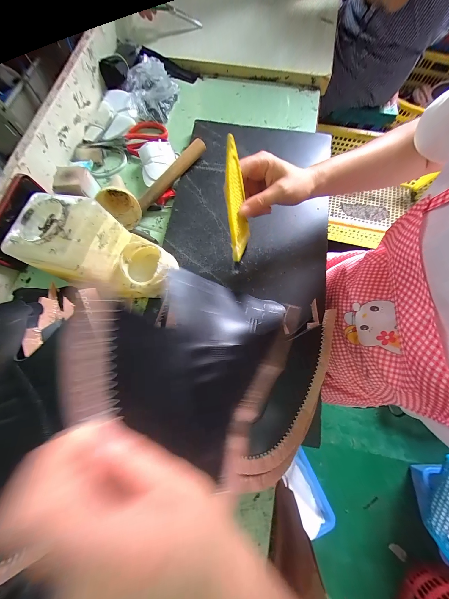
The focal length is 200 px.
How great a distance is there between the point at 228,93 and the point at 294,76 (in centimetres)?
17.9

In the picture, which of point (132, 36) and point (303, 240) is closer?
point (303, 240)

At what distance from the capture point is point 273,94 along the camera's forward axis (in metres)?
0.521

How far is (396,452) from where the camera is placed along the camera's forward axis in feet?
2.996

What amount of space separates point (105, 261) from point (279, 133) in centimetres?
45.7

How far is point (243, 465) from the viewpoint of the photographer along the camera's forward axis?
0.818ft

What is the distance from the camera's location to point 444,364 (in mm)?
173

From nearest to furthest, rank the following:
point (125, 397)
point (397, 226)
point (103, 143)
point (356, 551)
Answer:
point (125, 397)
point (397, 226)
point (103, 143)
point (356, 551)

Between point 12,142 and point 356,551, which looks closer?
point 356,551

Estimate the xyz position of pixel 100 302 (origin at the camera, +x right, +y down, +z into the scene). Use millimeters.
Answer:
(-138, 4, 228)

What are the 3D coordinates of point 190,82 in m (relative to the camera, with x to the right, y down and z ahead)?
(-0.088, -0.558, 0.523)

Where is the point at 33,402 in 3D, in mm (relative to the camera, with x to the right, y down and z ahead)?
(-185, 100, 198)

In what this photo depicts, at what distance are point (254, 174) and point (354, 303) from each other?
242mm

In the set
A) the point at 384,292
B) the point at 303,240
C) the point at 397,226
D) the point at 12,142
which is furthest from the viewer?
the point at 12,142

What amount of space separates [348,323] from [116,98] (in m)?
0.681

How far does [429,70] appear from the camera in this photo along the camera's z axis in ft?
4.002

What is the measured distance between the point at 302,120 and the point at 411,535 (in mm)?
1541

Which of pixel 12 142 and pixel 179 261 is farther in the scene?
pixel 12 142

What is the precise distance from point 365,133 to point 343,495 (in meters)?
1.404

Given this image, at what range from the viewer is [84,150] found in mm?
438

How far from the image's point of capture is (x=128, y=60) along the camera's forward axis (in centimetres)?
48.6

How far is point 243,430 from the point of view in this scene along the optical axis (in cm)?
24.9

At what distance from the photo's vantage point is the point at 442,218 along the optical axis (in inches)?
7.54
